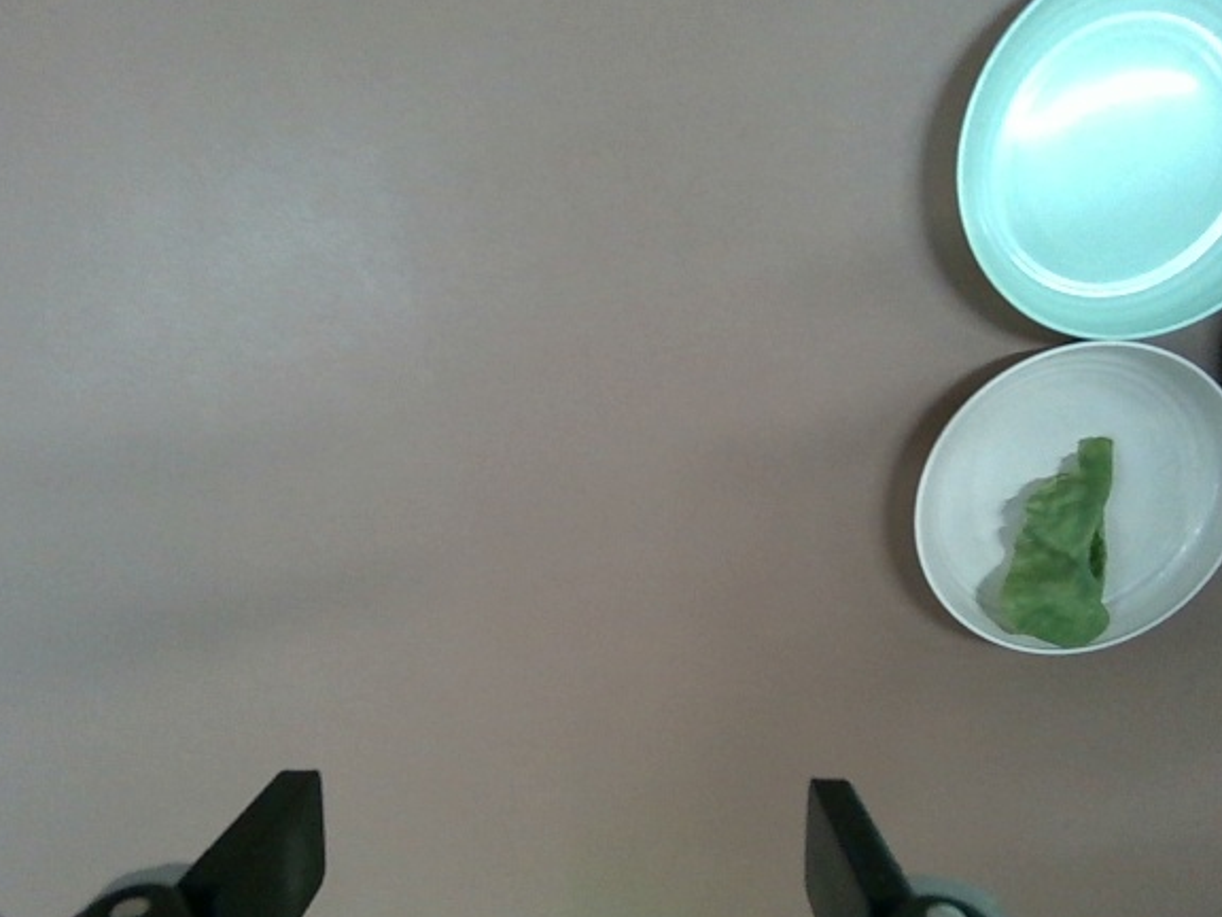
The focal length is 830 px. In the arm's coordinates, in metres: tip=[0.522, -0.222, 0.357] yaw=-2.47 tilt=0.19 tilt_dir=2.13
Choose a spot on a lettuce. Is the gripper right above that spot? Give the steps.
Lettuce: at (1061, 550)
Going straight down, the gripper lands at: (612, 449)
Gap right in the image ≈ 0.268 m
Gap up in the image ≈ -0.058 m
Image right, in the arm's axes = (cos(yaw), sin(yaw)) = (cos(-2.47), sin(-2.47)) = (-0.783, -0.622)
Image up, in the arm's axes = (-sin(yaw), cos(yaw)) = (0.622, -0.783)
Move = gap right * image right + gap up * image up = 0.268 * (-0.783, -0.622) + (-0.058) * (0.622, -0.783) = (-0.246, -0.121) m
Goal = tip + move = (0.522, -0.222) + (-0.246, -0.121) = (0.276, -0.343) m
Distance to move = sqrt((-0.246)^2 + (-0.121)^2) = 0.274 m
Lined up (within 0.02 m)? 0.274 >= 0.02, so no
